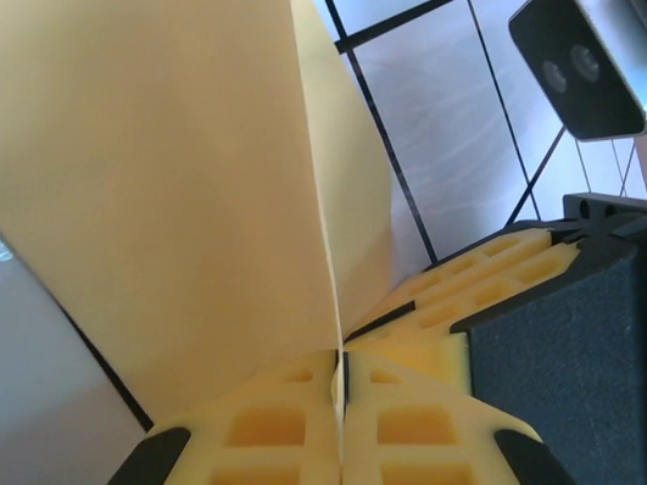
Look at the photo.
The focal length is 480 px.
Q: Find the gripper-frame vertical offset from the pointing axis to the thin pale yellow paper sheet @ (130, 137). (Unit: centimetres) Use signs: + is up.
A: 4.3
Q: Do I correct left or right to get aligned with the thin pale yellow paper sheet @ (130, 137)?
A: left
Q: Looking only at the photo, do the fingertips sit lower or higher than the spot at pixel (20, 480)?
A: higher
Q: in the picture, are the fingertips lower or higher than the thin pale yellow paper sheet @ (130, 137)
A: lower
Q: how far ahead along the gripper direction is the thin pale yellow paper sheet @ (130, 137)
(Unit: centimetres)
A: 1.7
